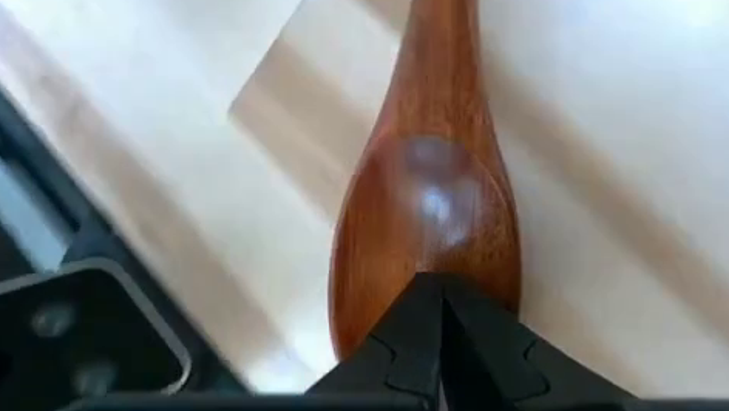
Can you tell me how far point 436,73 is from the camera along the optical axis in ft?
0.29

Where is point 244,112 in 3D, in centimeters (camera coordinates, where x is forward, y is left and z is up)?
(11.9, 2.8, 2.2)

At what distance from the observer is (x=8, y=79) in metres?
0.15

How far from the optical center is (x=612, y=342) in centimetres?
9.3

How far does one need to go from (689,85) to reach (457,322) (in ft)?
0.18

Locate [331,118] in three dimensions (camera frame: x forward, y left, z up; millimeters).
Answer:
(110, 7, 19)

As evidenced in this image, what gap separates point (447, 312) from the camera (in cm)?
8.5

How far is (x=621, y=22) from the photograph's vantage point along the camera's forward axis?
0.277 ft

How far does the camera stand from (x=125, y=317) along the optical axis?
5.39 inches

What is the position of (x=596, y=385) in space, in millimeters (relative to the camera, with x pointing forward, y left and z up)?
(59, -28, -22)

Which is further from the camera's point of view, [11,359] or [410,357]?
[11,359]

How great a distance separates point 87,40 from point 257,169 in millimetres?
61

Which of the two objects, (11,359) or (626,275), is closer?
(626,275)

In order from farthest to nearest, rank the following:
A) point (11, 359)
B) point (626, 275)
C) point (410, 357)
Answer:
point (11, 359) > point (626, 275) > point (410, 357)

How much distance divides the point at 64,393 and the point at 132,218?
0.04 m

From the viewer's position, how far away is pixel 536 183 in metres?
0.09

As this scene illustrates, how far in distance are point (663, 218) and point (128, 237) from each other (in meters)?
0.13

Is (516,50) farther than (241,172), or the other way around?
(241,172)

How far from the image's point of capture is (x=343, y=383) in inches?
2.40

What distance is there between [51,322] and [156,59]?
69 millimetres

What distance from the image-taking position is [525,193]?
95 millimetres

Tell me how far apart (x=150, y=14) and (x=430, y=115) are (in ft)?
0.26

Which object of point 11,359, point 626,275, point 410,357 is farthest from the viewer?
point 11,359
